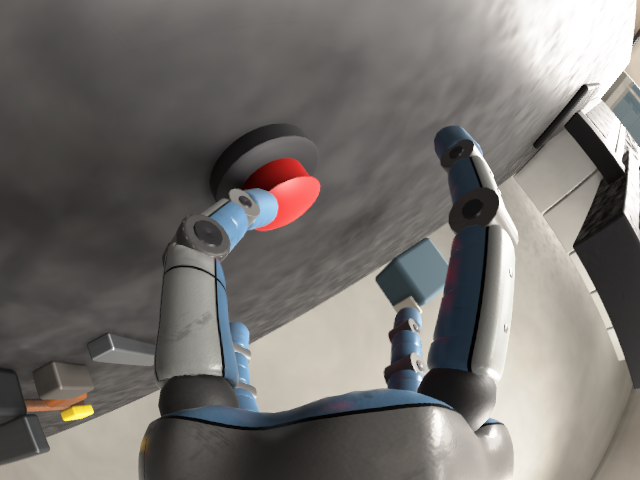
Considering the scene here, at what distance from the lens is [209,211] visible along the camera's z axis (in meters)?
0.078

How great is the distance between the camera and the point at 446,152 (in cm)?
8.4

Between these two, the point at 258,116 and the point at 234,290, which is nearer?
the point at 258,116

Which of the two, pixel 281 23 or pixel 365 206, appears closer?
pixel 281 23

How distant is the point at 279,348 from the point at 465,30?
1.135m

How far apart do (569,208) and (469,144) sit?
1.491 m

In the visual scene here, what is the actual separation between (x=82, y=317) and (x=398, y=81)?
0.263m

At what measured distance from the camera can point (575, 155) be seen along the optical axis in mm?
848

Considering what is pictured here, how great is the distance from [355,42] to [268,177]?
0.073 metres

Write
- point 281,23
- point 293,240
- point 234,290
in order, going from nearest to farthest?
point 281,23 → point 293,240 → point 234,290

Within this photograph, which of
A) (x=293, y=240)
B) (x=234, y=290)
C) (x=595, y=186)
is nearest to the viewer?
(x=293, y=240)

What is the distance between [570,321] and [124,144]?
7.278 feet

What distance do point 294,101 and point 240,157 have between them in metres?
0.035

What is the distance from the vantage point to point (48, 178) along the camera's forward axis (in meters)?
0.066

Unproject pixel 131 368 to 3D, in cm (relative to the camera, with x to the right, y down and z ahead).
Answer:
(-27.1, 18.5, 30.8)

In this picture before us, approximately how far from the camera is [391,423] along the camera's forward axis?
2.7 cm

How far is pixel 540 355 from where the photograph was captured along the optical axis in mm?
1172

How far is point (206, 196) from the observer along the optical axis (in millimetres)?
136

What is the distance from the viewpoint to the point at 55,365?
0.155m

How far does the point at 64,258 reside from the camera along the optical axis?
9.9 cm

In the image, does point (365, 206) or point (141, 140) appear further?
point (365, 206)

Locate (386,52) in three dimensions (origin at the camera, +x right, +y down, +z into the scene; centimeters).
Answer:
(3.3, -9.3, 11.4)

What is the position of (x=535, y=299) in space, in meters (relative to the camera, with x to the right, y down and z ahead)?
(1.317, 0.364, 1.325)
